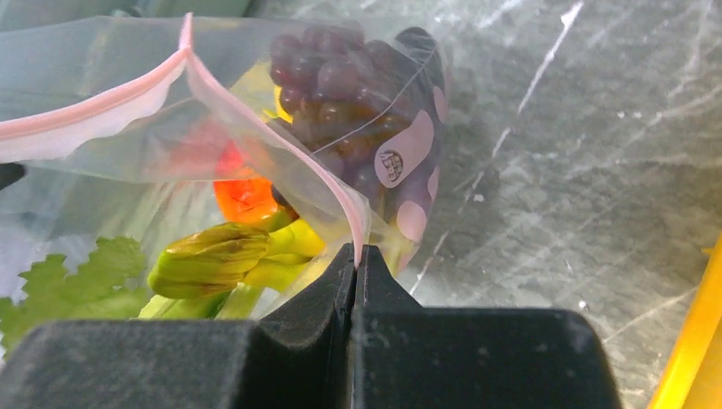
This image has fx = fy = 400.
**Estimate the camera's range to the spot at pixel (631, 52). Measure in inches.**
approx. 12 in

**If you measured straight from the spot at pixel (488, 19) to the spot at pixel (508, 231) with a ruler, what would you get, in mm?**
approx. 185 mm

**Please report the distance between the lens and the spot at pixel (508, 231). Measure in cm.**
approx. 32 cm

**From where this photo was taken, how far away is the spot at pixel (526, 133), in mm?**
approx. 322 mm

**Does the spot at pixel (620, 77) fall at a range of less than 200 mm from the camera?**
no

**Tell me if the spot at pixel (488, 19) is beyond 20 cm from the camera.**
yes

